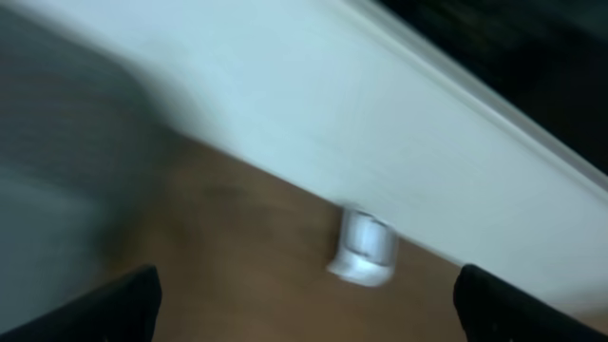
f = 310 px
The distance between the lens and the point at (29,216) is 38.9cm.
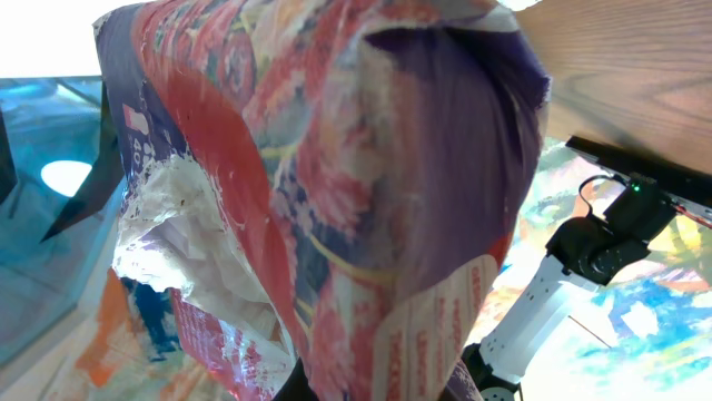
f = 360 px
The distance between the lens and the point at (668,129) is 32.6cm.
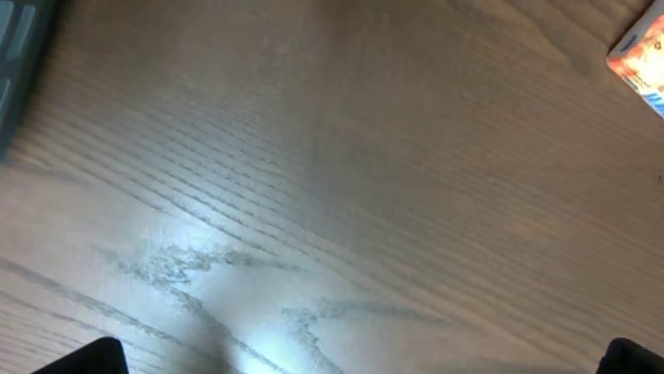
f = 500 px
The distance between the lens and the point at (365,271) is 31.5cm.
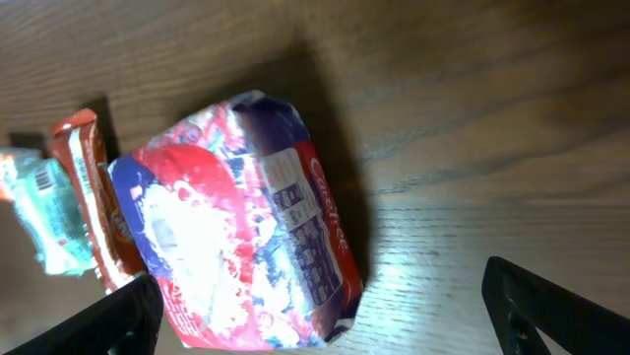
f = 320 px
The distance between the lens and the point at (113,158) is 26.9cm.
